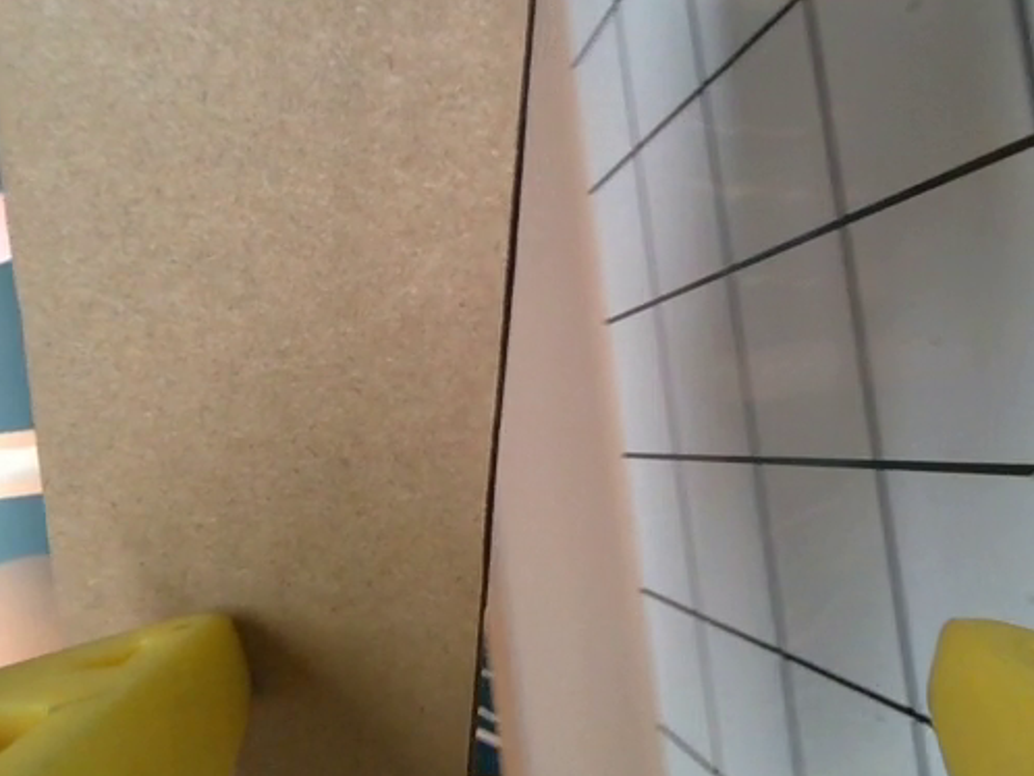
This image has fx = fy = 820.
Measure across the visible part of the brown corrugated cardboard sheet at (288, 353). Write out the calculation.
Real span ≈ 4.8 cm
Edges: (28, 353), (497, 353)
Span in the image = 497 − 28 = 469 px
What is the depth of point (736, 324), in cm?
43.0
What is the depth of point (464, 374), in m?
0.083
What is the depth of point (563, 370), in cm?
64.7
